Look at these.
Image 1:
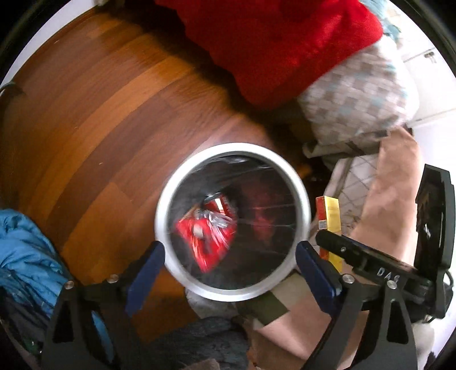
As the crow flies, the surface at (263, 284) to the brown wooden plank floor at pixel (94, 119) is sixty-five centimetres.
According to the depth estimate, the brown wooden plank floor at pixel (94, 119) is forty-one centimetres from the camera.
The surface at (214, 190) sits forty-three centimetres from the camera.
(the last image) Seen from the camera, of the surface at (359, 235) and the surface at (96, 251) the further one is the surface at (96, 251).
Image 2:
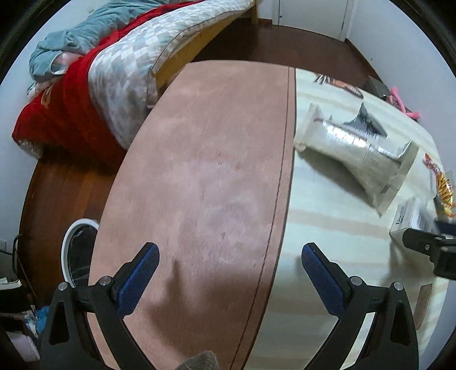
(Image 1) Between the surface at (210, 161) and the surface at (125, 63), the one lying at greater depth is the surface at (125, 63).
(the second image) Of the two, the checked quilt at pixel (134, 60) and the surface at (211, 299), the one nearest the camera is the surface at (211, 299).
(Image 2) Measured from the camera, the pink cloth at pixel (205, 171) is seventeen centimetres away.
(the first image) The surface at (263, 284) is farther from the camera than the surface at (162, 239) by five centimetres.
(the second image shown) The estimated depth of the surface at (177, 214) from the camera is sixteen centimetres.
